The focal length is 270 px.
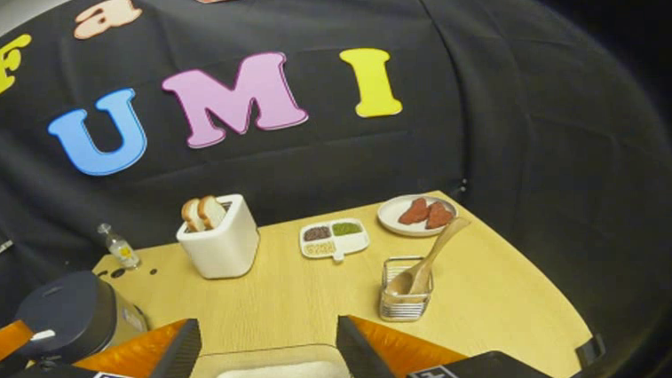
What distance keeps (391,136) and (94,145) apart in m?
0.949

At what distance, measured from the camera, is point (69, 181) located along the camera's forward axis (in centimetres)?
57.9

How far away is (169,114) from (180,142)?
0.339 feet

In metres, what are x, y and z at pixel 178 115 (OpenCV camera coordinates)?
(-0.416, -0.256, 0.636)

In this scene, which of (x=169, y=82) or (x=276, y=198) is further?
(x=276, y=198)

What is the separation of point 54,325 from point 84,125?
0.694 metres

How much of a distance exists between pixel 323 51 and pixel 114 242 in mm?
876

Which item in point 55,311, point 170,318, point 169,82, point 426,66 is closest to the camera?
point 55,311

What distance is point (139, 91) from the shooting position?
560 mm

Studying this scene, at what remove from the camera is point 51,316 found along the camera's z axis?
19.0 centimetres

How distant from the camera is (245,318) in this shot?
0.440 metres

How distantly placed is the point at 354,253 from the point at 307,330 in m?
0.254

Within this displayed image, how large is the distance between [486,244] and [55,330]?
912 millimetres

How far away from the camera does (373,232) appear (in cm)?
70.0

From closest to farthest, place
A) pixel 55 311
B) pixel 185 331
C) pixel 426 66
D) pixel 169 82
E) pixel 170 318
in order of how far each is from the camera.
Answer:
pixel 185 331
pixel 55 311
pixel 170 318
pixel 169 82
pixel 426 66

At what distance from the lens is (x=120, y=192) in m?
0.675

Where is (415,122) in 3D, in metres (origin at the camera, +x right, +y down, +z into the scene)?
(0.281, -0.257, 0.841)

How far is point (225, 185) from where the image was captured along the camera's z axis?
774 mm

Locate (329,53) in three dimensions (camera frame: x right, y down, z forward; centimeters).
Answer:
(1.8, -44.5, 67.1)

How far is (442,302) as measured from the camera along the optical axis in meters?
0.429

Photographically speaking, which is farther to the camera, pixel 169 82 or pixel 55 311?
pixel 169 82

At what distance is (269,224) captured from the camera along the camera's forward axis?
2.819ft

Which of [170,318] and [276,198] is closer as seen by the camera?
[170,318]
